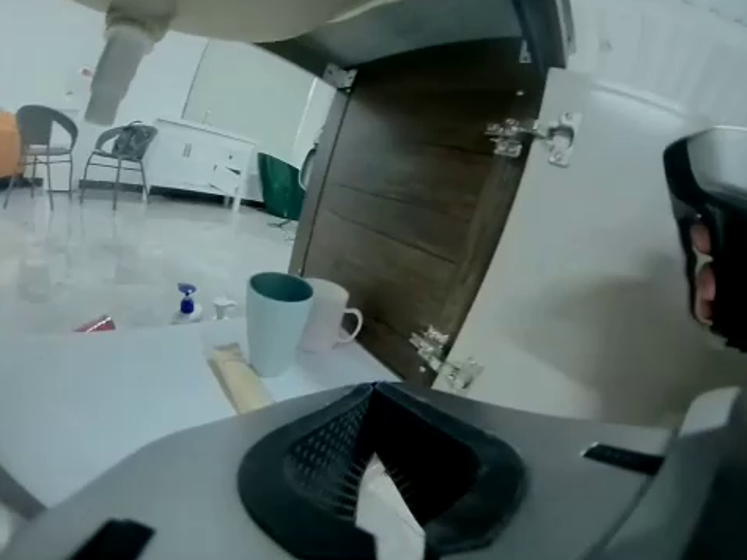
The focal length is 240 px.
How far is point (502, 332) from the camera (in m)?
0.231
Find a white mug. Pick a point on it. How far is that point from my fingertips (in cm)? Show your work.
Where the fingertips would meet: at (382, 379), depth ≈ 11.0 cm
White mug: at (323, 332), depth ≈ 33.7 cm
Ahead = object depth − fingertip depth = 33.7 − 11.0 = 22.7 cm
Right of the fingertips ≈ -7.1 cm
Down from the fingertips ≈ 3.8 cm
Straight-line distance = √(ahead² + right² + down²) = √(22.7² + (-7.1)² + 3.8²) = 24.1 cm
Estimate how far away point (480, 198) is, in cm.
26.5
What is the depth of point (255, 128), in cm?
262.4
